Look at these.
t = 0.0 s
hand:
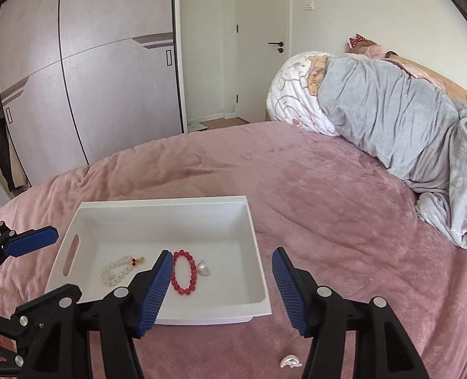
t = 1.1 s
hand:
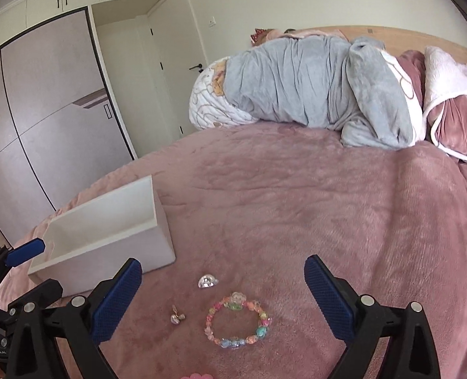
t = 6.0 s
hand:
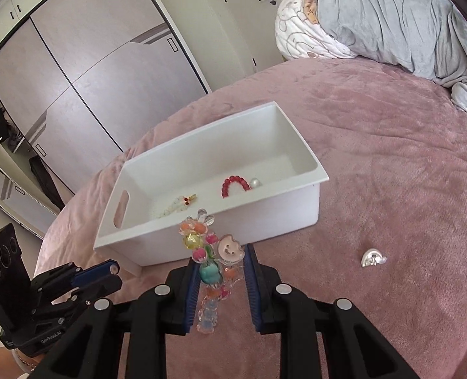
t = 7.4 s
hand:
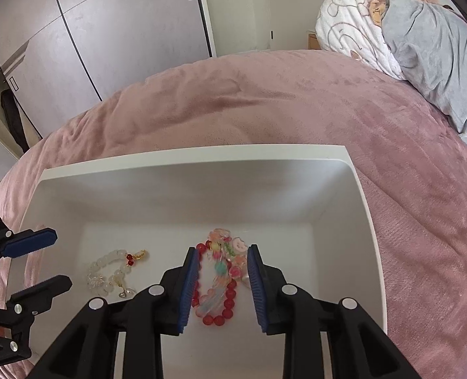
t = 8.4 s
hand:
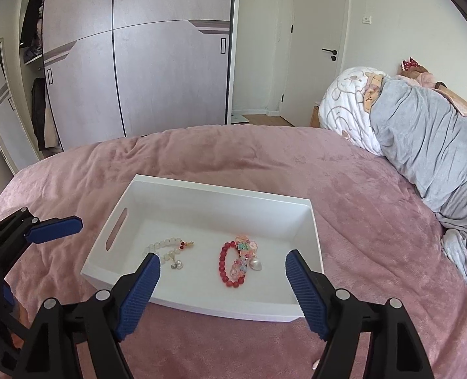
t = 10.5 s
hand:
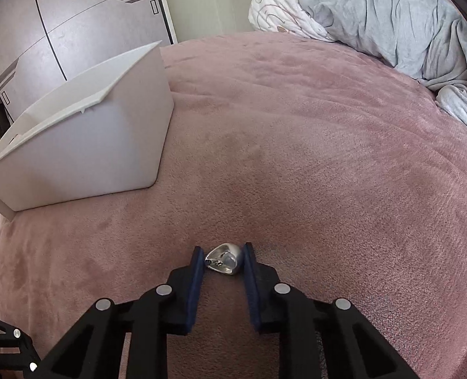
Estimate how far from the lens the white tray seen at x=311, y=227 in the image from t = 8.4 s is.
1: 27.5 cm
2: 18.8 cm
1
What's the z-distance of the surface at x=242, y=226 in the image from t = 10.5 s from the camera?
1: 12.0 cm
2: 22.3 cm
1
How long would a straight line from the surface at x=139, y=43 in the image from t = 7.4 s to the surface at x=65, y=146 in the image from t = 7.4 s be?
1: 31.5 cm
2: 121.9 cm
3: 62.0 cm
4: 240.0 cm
2
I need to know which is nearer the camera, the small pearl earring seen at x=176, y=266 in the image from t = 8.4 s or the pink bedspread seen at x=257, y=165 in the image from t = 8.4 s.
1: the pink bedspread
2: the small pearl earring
2
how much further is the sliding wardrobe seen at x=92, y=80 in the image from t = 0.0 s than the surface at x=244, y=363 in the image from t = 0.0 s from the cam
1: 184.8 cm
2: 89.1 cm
2
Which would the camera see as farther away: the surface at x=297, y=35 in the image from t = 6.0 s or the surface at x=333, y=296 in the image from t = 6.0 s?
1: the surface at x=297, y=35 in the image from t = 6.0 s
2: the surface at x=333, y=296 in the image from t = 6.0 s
1
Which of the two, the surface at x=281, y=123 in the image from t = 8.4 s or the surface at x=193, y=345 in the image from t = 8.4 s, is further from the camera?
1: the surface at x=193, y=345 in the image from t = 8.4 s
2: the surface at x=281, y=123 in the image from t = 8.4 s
2
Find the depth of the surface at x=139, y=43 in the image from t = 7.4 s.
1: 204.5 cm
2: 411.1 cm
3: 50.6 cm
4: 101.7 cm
4
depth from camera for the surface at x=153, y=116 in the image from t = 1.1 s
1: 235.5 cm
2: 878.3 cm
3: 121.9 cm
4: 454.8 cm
1
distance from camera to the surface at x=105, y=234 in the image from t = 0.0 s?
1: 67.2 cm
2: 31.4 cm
2
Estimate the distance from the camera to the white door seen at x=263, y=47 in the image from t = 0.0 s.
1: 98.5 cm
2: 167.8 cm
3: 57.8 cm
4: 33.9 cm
2
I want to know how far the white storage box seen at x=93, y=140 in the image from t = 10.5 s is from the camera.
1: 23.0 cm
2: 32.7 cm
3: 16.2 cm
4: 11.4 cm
4
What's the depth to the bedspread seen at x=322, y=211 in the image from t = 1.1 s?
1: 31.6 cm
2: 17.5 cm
1
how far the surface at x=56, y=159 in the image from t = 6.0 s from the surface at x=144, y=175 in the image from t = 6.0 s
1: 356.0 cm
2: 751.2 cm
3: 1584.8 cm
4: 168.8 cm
4
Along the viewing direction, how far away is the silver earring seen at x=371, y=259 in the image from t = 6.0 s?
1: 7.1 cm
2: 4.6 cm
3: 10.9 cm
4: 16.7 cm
4
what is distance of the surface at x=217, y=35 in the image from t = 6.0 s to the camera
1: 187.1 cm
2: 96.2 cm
1
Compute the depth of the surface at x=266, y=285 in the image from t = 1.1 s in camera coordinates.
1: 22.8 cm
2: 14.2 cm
1
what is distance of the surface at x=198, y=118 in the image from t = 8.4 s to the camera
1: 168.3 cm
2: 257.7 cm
1
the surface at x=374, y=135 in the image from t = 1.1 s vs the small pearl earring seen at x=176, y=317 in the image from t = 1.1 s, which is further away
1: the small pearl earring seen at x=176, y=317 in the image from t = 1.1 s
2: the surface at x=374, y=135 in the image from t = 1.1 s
2
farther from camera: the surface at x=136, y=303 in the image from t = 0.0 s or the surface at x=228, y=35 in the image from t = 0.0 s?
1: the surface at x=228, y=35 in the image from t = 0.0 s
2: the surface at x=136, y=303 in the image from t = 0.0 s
1
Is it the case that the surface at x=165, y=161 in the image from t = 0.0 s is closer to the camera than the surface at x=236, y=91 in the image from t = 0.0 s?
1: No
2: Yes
2
